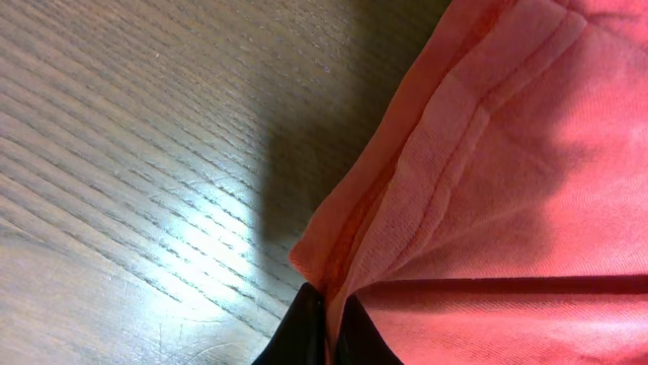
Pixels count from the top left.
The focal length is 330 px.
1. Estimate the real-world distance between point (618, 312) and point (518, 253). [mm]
53mm
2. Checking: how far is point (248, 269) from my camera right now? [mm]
132mm
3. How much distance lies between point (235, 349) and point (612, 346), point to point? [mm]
162mm
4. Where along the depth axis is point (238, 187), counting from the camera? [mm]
127mm
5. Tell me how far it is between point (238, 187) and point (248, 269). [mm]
34mm
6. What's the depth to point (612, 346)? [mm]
141mm
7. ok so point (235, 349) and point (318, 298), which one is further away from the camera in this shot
Point (235, 349)
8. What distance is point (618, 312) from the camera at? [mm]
135mm
